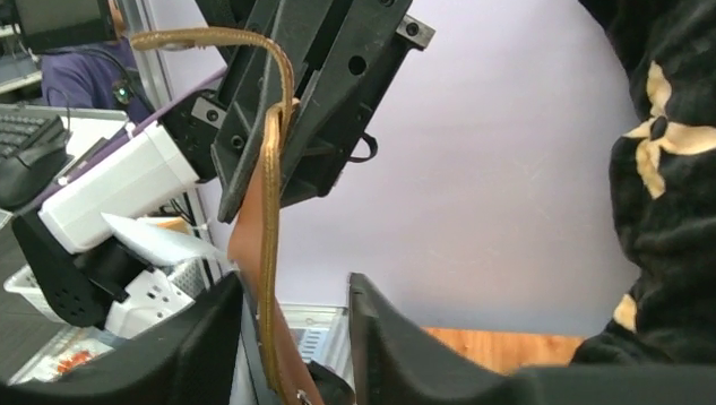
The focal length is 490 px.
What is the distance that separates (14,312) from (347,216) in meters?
2.449

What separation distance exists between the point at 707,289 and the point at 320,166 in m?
0.435

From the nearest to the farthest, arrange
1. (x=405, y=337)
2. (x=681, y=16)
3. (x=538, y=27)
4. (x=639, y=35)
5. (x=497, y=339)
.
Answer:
(x=405, y=337), (x=681, y=16), (x=639, y=35), (x=538, y=27), (x=497, y=339)

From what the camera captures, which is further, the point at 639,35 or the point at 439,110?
the point at 439,110

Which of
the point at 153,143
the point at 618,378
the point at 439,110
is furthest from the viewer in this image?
the point at 439,110

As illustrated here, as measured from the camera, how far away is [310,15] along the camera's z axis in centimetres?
19.6

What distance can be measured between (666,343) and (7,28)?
15.340 feet

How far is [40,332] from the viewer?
7.128ft

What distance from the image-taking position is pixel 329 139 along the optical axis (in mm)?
216

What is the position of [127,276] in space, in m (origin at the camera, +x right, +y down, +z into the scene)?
(-0.224, 0.072, 0.451)

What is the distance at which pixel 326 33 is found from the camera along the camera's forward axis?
202 millimetres

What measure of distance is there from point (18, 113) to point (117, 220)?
386 millimetres

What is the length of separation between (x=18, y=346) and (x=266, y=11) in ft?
8.332

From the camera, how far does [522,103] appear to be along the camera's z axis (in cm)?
62.0

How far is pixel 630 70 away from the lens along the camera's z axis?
550mm

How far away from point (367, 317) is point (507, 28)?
557mm

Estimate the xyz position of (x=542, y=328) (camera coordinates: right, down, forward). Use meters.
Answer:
(0.277, 0.192, 0.755)

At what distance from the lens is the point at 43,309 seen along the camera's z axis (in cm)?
80.5

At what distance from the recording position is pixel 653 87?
0.519 metres

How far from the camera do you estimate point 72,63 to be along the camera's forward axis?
1089 millimetres

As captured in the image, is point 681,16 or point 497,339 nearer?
point 681,16

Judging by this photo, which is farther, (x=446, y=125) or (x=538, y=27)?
(x=446, y=125)

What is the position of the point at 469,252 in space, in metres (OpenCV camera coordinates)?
(0.161, 0.074, 0.725)
